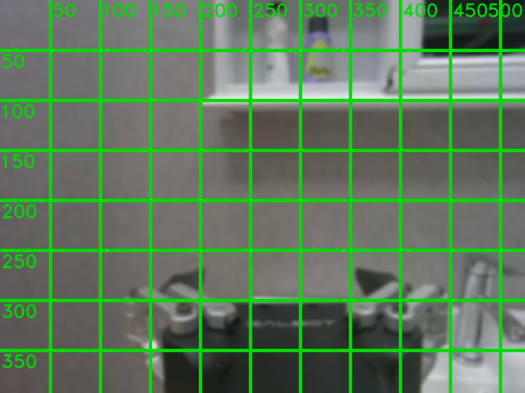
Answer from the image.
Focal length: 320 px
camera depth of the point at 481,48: 523 millimeters
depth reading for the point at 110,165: 692 millimeters
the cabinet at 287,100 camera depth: 507 millimeters
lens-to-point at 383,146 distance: 613 millimeters
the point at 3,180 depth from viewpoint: 725 millimeters
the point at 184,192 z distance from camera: 677 millimeters
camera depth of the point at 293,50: 615 millimeters
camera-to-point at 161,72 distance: 657 millimeters
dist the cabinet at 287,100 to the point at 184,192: 299 millimeters
